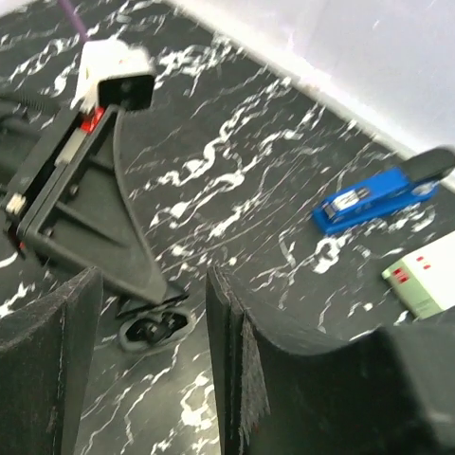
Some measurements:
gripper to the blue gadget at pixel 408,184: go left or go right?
right
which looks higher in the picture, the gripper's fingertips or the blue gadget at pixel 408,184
the blue gadget at pixel 408,184
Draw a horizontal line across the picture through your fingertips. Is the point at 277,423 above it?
no
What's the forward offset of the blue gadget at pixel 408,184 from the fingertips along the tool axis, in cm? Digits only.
18.5
